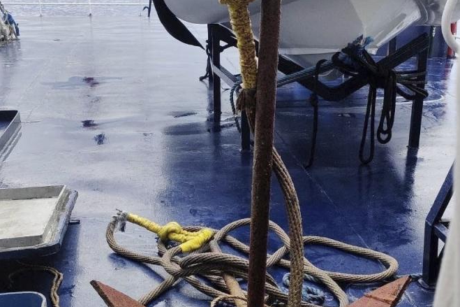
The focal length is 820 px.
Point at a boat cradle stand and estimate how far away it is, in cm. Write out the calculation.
Location: (320, 87)
Edge pixels: (202, 77), (424, 82)
Size in pixels = √((424 − 202)² + (82 − 77)²) = 222 px
True size ≈ 115.1 cm
Depth = focal length × true size ÷ size in pixels = 820 × 115.1 ÷ 222 = 425.1 cm
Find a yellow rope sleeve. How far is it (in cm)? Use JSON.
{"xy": [242, 22], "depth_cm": 181.3}
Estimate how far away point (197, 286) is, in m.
2.764
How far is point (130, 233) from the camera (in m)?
3.272
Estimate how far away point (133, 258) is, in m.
3.030
